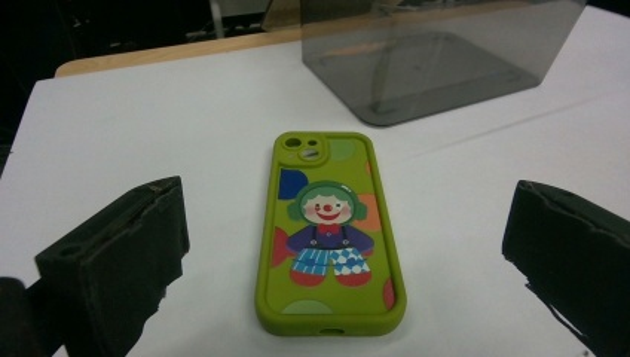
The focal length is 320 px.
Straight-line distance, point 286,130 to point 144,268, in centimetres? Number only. 21.9
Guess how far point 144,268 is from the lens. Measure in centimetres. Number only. 7.0
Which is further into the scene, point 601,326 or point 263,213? point 263,213
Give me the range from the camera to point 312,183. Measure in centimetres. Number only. 21.8
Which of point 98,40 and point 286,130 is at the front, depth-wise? point 286,130
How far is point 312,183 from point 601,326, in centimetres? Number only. 16.6
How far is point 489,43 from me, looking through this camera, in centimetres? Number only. 26.8
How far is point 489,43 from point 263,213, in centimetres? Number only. 23.1
